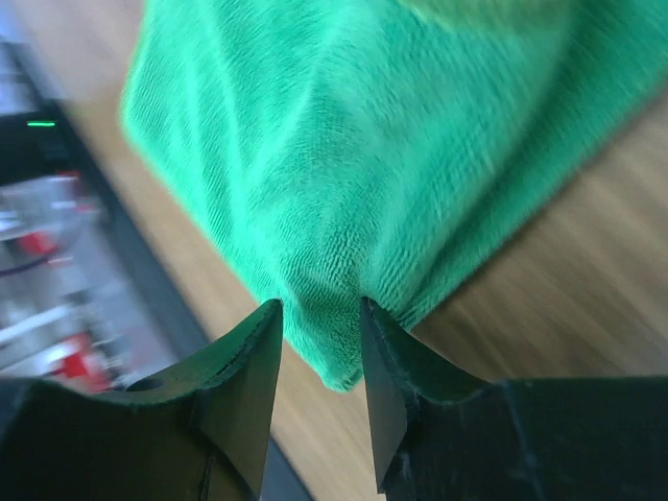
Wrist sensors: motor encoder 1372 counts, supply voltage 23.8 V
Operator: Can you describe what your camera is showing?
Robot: My dark gripper fingers are at a corner of a green cloth lying on a brown wooden surface, with a blurry cluttered area off to the left.
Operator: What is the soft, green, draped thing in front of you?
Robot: A cloth or towel
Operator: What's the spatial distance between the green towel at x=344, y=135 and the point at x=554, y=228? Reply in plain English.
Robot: Estimated: 0.063 m.
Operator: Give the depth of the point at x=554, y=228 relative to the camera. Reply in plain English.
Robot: It's about 0.091 m away.
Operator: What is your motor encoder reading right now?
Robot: My motor encoder reads 1372 counts.
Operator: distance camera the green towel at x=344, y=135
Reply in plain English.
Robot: Estimated at 0.123 m.
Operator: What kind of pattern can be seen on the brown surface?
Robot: Streaky wood grain
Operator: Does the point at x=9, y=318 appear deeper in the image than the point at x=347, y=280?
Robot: Yes
